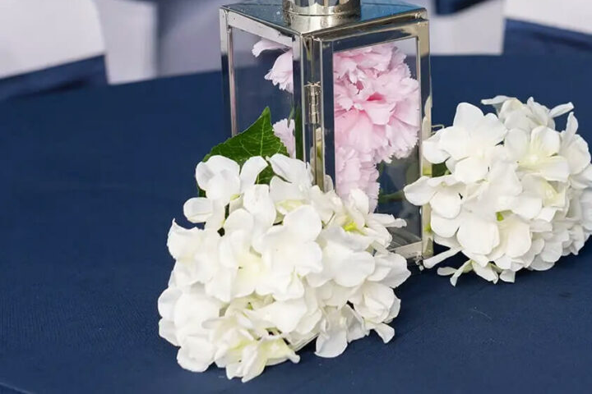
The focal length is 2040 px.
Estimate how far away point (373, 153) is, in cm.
147.7
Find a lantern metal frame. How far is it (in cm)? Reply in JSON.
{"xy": [321, 71], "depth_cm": 143.1}
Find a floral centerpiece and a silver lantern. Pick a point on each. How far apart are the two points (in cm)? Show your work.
Floral centerpiece: at (337, 240), depth: about 135.6 cm
Silver lantern: at (335, 71), depth: about 144.4 cm
Offset in the image plane: about 11.1 cm
Depth offset = 144.4 - 135.6 = 8.8 cm
Straight-line distance = sqrt(offset in the image plane^2 + depth offset^2) = sqrt(11.1^2 + 8.8^2) = 14.2 cm
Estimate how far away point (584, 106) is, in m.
1.87
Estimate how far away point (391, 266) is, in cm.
138.1
